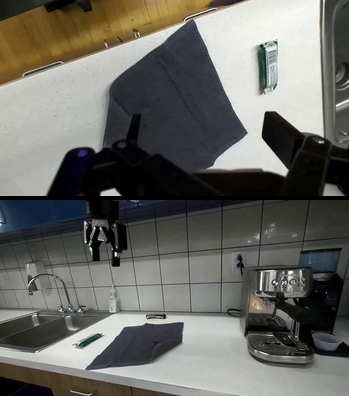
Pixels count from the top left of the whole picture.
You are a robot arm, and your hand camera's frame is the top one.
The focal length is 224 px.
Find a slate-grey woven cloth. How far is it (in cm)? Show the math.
Pixel: (174, 92)
Edge pixels: (103, 139), (221, 84)
Size in the image = √((221 − 103)² + (139 − 84)²) = 130 px
Actual size ≈ 31.0 cm
Depth = focal length × actual size / size in the image = 224 × 31.0 / 130 = 53.4 cm
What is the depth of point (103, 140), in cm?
52.5
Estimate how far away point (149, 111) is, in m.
0.53
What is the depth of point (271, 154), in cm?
66.5
